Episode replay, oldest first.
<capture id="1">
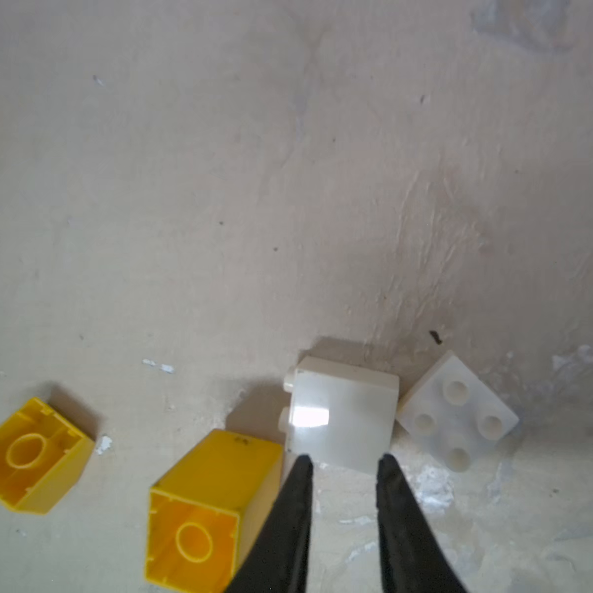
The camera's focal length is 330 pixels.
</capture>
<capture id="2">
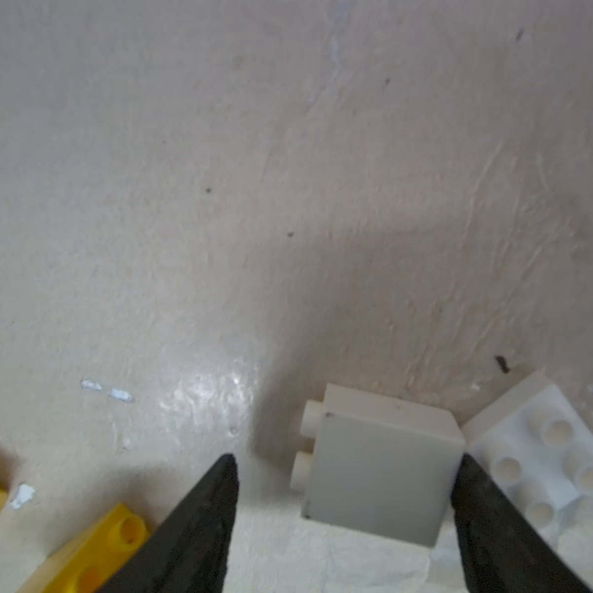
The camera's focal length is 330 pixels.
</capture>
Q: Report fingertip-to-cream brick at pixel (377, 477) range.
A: about 0.5 inches
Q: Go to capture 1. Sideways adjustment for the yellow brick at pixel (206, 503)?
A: 1.7 inches to the left
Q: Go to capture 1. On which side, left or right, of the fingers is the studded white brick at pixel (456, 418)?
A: right
